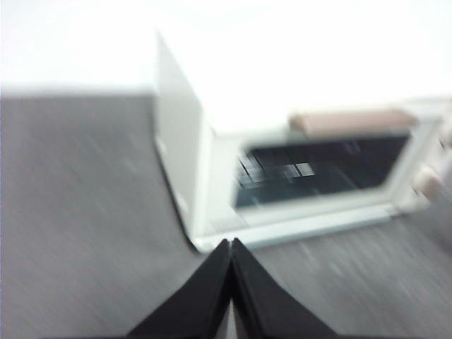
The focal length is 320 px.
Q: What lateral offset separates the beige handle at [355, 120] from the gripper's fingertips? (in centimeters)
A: Right by 11.4 centimeters.
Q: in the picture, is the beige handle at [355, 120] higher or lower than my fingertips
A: Higher.
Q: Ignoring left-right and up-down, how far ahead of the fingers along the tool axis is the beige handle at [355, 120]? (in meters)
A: 0.189 meters.
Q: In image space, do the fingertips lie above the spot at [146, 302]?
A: Yes.
